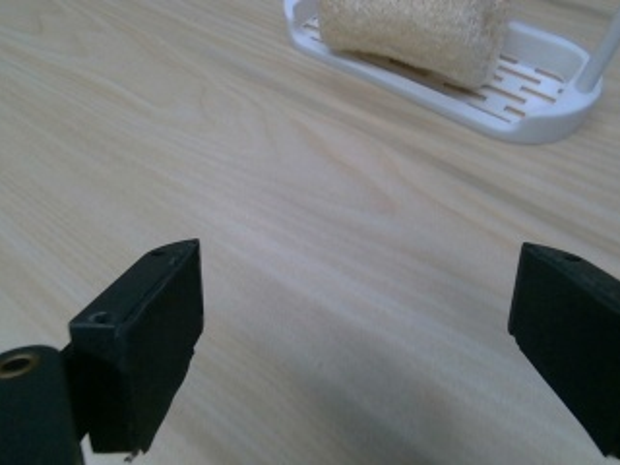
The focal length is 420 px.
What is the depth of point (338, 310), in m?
0.148
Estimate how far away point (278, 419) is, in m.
0.129
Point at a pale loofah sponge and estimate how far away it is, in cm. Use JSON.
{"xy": [440, 33], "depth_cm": 16.9}
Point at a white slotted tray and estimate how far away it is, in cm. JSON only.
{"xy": [533, 78], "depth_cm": 20.7}
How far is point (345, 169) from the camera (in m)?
0.182
